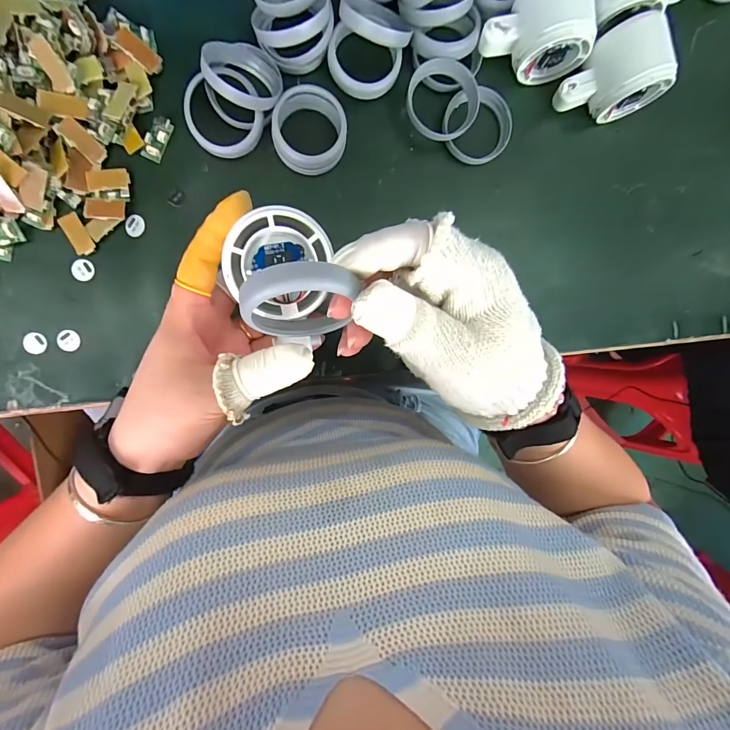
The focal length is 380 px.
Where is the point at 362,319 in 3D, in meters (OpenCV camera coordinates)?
(-0.001, -0.020, 0.173)

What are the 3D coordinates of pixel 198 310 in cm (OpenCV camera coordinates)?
(-9.3, -3.0, 21.1)

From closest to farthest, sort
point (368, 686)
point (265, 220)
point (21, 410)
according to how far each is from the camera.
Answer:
point (368, 686) < point (265, 220) < point (21, 410)

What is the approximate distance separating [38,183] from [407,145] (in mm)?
291

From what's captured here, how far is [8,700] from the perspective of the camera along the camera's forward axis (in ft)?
0.611

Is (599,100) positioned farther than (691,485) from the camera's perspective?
No

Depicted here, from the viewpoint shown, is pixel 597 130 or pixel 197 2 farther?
pixel 597 130

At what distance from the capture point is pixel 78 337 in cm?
30.5

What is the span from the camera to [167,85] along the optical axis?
0.977ft

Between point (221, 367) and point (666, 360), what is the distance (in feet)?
2.931

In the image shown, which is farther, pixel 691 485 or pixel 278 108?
pixel 691 485

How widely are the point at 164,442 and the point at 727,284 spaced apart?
1.687 ft

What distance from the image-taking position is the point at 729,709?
150 millimetres

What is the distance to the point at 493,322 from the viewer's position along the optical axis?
0.186 m

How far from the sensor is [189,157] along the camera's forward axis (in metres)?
0.306

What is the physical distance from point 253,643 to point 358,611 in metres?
0.050

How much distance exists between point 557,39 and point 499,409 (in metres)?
0.295

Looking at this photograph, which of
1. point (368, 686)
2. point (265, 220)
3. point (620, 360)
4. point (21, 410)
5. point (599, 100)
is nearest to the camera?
point (368, 686)

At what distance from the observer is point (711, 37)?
0.392 meters

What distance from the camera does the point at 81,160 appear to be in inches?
11.59

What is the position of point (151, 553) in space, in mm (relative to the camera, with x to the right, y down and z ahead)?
(-112, 99, 194)

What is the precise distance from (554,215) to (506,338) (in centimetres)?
27.5

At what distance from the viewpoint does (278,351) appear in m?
0.201
